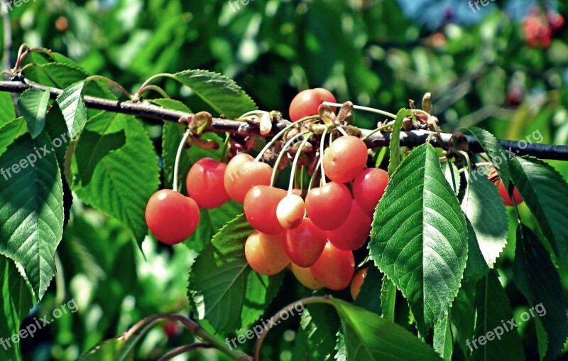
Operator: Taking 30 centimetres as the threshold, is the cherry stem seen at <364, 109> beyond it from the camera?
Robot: Yes
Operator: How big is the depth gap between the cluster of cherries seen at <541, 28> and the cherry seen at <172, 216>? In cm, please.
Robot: 90.9
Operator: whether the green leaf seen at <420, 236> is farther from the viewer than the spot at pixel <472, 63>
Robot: No
